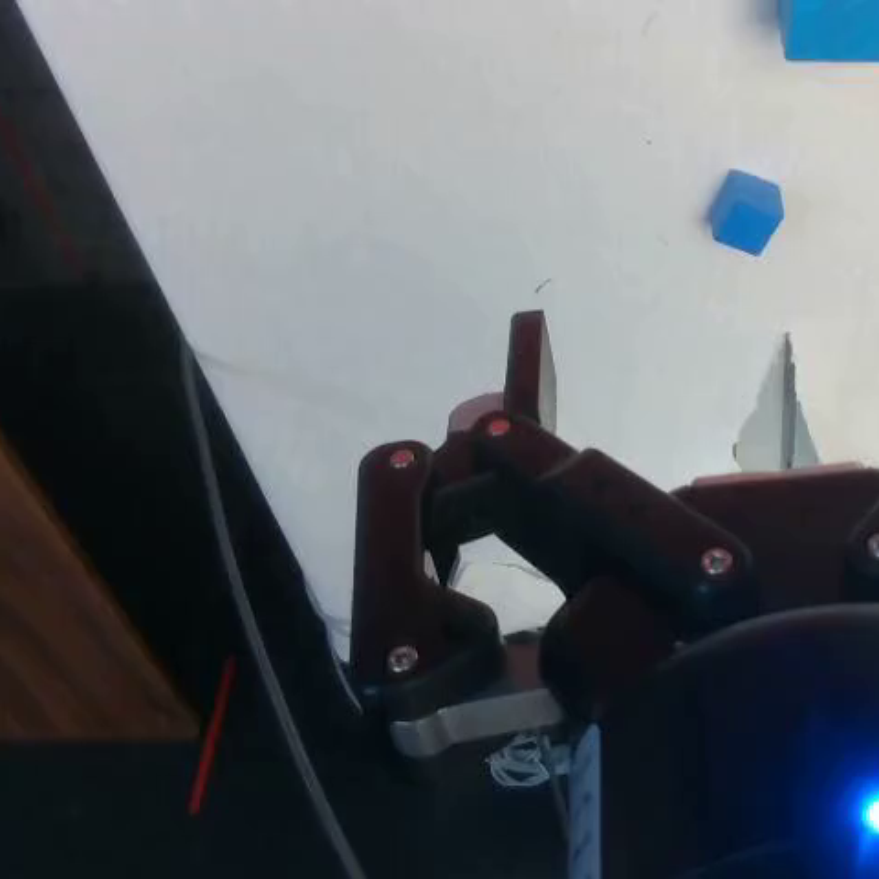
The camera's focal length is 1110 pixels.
I'm wondering whether the block at (x=749, y=206) is less wide than 2.8 centimeters. Yes or no?

no

